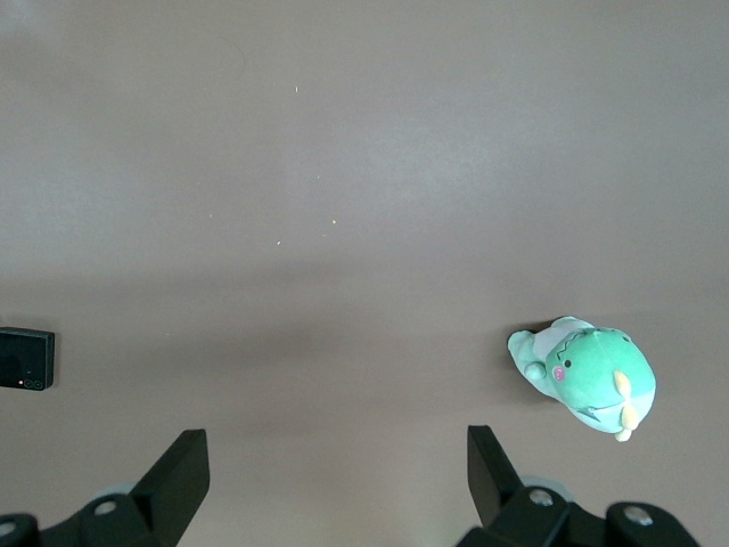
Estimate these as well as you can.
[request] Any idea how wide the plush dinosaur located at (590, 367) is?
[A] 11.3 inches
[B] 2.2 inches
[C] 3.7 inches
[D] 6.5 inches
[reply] C
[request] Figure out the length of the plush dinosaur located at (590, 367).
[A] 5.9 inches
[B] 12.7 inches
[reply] A
